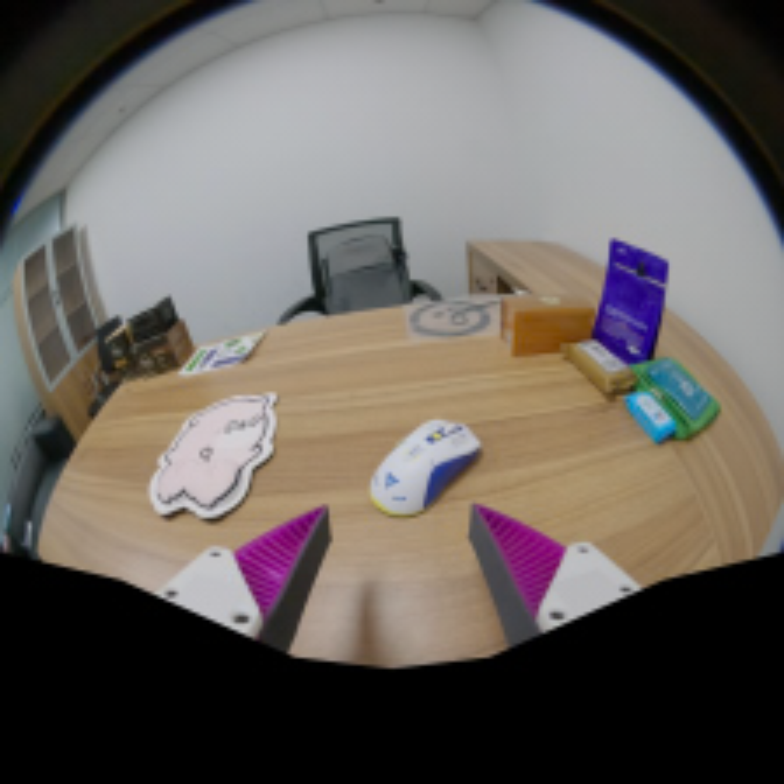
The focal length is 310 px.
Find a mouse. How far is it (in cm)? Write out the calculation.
Position in the image: (425, 460)
Edge pixels: (399, 444), (443, 489)
Size in pixels = √((443 - 399)² + (489 - 444)²) = 63 px
Physical size ≈ 5.9 cm
Depth = focal length · physical size / size in pixels = 310 · 5.9 / 63 = 29.0 cm
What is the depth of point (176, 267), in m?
1.525
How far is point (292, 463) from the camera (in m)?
0.332
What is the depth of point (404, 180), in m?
1.329
